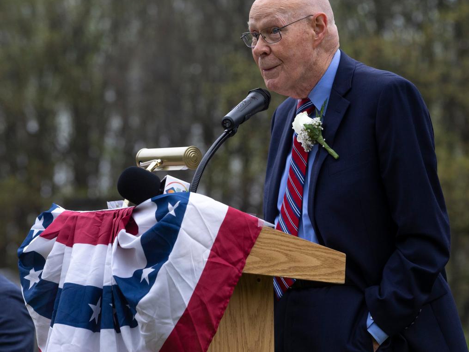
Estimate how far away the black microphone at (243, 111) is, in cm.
511.3
